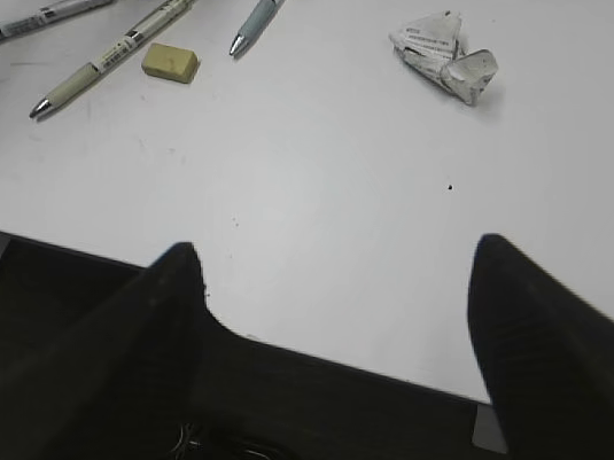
(1) What's the grasp width for the eraser at x=169, y=63? I need it in centimetres. Leave out the unit.
Solution: 2.2
(2) Compute the real length of the eraser at x=169, y=63. I need it in centimetres. Leave out the unit.
Solution: 3.6
